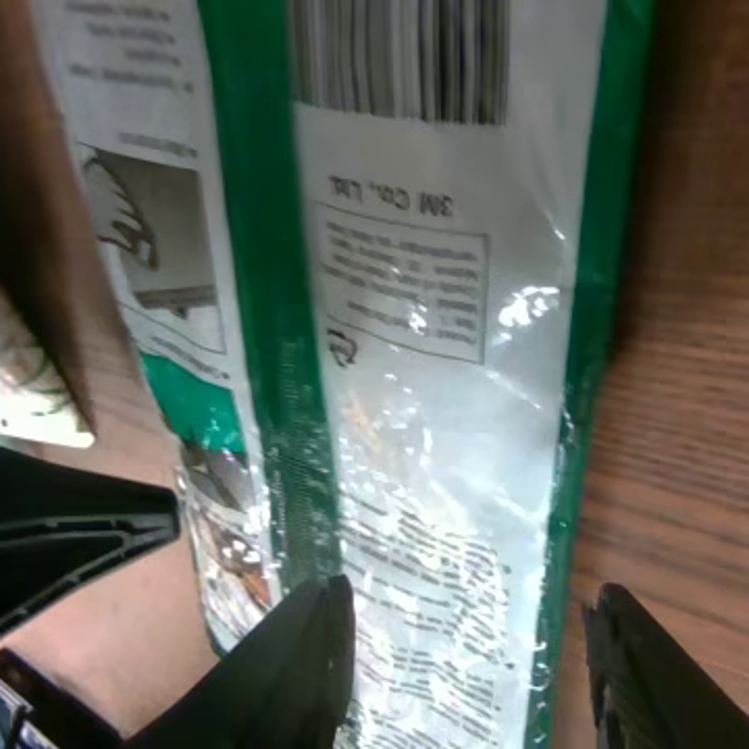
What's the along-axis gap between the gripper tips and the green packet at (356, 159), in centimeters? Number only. 3.8
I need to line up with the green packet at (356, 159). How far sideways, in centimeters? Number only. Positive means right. -1.5
